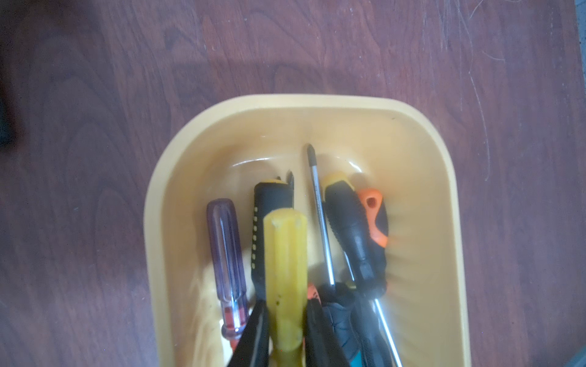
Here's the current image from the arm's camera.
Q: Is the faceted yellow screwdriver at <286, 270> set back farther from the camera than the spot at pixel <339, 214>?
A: No
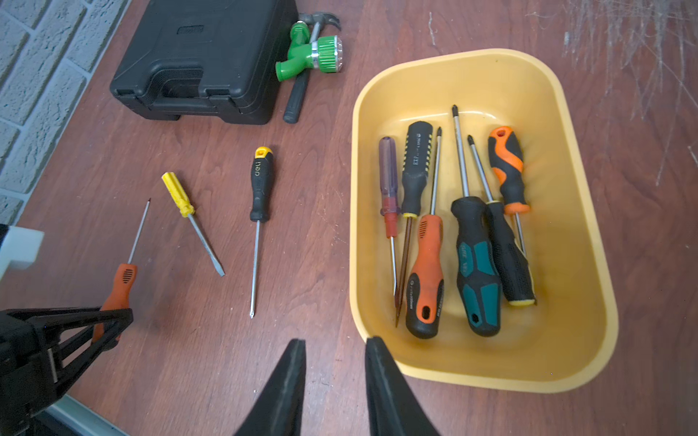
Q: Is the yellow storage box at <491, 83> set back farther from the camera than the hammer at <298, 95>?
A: No
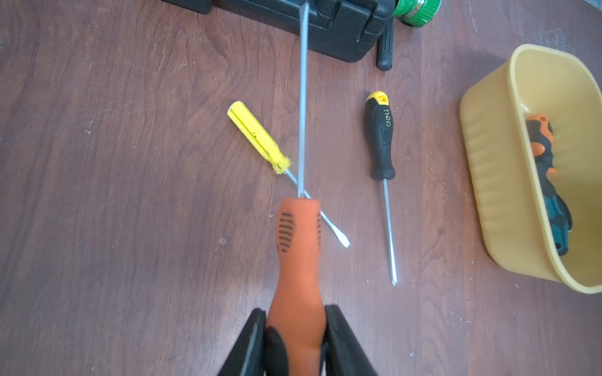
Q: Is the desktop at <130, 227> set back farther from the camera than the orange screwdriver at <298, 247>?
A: Yes
